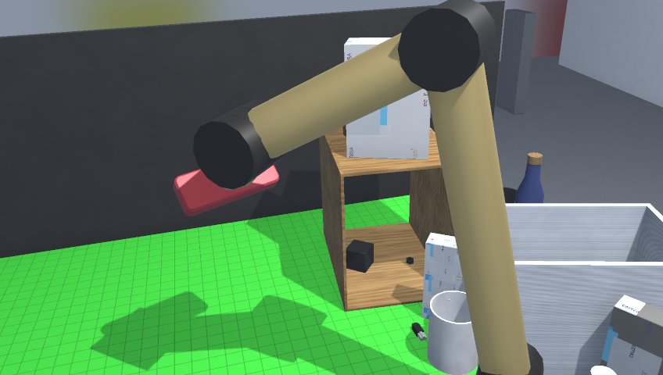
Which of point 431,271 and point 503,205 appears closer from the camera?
point 503,205

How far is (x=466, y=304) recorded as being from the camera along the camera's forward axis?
0.928 m

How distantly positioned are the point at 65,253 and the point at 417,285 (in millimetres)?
847

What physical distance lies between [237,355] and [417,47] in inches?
25.60

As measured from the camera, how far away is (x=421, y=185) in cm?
122.4

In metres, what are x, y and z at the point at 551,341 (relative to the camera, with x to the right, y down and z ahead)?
(0.353, 0.246, 0.856)

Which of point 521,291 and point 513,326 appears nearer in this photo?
point 513,326

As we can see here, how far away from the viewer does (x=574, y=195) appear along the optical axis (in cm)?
285.6

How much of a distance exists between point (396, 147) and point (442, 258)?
217mm

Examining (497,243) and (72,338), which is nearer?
(497,243)

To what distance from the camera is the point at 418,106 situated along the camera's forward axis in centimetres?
93.5

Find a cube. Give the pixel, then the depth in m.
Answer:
[360,255], 1.153 m

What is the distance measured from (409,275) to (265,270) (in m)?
0.320

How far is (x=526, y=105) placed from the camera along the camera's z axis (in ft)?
14.248

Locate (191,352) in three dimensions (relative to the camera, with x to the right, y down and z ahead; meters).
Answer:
(-0.253, 0.300, 0.968)

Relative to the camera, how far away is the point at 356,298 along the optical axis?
108.5 centimetres

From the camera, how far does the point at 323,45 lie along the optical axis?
1279mm

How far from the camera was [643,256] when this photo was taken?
0.963m
